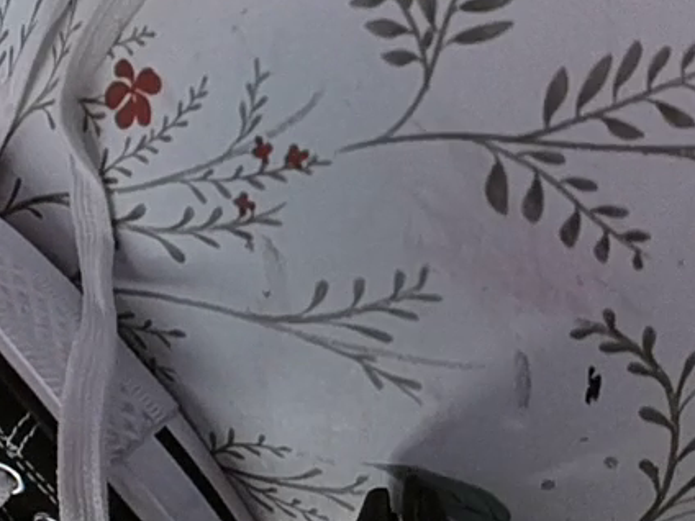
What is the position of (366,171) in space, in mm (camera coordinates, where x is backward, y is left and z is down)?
(-82, -3, -13)

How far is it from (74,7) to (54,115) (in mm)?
24

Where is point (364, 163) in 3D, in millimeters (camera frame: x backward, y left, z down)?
(-82, -3, -14)

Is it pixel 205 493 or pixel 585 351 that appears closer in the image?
pixel 585 351

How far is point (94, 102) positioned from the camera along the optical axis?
0.102 meters

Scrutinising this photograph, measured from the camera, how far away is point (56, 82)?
105 millimetres

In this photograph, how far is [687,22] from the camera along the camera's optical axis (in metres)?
0.058

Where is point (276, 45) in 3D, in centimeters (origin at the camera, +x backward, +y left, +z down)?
(-8.2, 1.2, -3.3)

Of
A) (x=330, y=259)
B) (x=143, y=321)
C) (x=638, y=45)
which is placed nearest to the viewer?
(x=638, y=45)

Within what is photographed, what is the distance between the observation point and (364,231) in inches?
3.36

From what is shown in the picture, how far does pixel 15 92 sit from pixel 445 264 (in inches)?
4.14

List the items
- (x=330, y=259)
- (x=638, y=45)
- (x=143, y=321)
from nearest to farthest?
(x=638, y=45), (x=330, y=259), (x=143, y=321)

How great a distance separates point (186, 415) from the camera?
0.115 meters

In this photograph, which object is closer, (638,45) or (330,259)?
(638,45)

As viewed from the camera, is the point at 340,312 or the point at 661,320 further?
the point at 340,312

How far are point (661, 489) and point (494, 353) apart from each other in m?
0.038

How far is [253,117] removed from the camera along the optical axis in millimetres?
88

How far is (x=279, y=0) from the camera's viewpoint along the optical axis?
3.15 inches

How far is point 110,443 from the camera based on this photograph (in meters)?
0.096

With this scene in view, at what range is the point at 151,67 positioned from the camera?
93 millimetres

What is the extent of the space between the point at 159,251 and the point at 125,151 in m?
0.020

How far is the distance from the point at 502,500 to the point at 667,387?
0.035 metres

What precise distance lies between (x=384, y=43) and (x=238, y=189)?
3.5 cm
